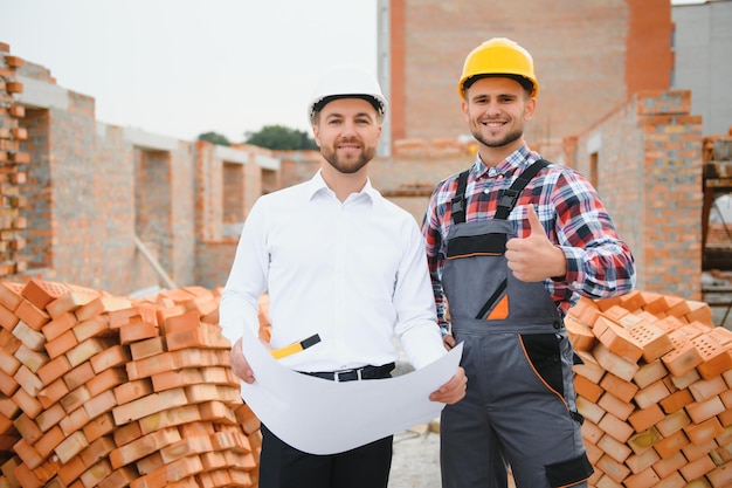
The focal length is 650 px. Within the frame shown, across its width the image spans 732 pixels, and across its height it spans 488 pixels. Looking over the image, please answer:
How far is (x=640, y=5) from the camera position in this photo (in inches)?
862

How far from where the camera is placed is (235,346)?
80.7 inches

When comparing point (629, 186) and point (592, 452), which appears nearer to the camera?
point (592, 452)

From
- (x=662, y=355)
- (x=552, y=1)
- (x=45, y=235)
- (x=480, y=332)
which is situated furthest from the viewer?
(x=552, y=1)

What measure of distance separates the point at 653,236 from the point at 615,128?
216cm

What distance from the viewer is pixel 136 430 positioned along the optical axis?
136 inches

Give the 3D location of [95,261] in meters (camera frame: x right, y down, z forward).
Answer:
(-4.24, 0.27, 10.17)

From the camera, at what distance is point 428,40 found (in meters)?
22.1

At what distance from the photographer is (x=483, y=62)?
2.38 metres

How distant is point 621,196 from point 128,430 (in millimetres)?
7983

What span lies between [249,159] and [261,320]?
1502 cm

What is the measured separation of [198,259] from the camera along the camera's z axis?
15.2 metres

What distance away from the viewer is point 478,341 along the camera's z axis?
2.28m

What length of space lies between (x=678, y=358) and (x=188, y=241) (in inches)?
503

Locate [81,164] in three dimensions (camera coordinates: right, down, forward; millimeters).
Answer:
(-4244, -1185, 9680)

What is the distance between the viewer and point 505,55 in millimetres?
2365

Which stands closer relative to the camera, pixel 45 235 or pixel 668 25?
pixel 45 235

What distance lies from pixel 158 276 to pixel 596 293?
12.2m

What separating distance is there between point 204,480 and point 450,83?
19956 mm

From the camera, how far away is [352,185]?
223 cm

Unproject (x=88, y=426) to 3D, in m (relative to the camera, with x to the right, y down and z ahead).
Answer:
(-1.48, 0.97, 3.46)

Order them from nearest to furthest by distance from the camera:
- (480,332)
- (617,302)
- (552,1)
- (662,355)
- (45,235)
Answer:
(480,332), (662,355), (617,302), (45,235), (552,1)
